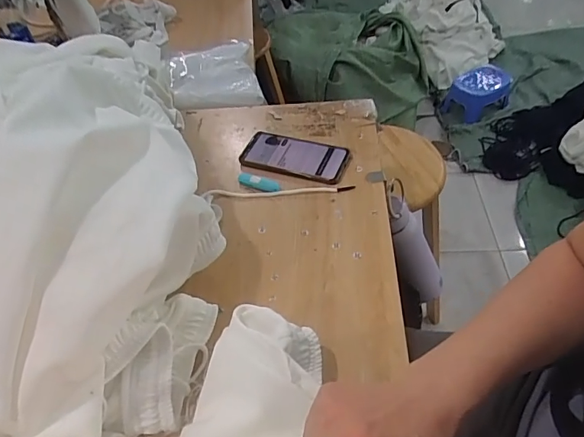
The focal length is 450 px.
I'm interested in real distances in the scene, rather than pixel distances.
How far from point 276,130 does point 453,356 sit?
526mm

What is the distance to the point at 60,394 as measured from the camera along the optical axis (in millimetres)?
396

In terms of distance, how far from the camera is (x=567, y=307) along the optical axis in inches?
13.31

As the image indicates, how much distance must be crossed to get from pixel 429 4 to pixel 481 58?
330mm

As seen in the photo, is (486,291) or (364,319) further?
(486,291)

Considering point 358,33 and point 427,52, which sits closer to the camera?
point 358,33

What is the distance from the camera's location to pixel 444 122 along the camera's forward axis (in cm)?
186.8

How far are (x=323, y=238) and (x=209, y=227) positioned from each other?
0.164 metres

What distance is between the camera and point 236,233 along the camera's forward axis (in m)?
0.619

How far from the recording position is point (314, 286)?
1.829ft

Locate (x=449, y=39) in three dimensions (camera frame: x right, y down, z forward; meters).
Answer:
(0.688, -0.785, 1.972)

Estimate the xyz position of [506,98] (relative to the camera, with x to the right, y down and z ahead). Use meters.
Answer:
(0.901, -0.503, 1.892)

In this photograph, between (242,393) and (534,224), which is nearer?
(242,393)

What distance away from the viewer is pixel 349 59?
161.3 cm

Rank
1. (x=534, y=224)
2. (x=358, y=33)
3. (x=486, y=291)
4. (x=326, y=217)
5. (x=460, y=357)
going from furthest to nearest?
1. (x=358, y=33)
2. (x=534, y=224)
3. (x=486, y=291)
4. (x=326, y=217)
5. (x=460, y=357)

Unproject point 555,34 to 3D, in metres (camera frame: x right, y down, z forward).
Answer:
(1.243, -0.870, 2.126)

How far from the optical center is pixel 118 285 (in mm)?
402

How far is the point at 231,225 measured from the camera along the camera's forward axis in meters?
0.629

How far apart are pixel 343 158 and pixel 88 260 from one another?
416 mm

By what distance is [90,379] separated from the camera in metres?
0.407

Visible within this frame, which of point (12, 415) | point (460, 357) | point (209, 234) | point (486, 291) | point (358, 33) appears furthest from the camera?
point (358, 33)

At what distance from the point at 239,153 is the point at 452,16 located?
1639 millimetres

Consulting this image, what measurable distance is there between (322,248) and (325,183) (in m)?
0.120
